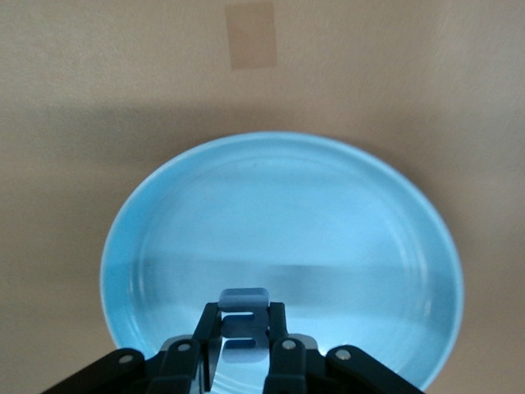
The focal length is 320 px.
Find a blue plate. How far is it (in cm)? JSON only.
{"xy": [298, 215], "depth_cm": 18.0}
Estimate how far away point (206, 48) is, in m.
0.161
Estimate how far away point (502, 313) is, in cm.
19.1
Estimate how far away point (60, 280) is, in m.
0.210
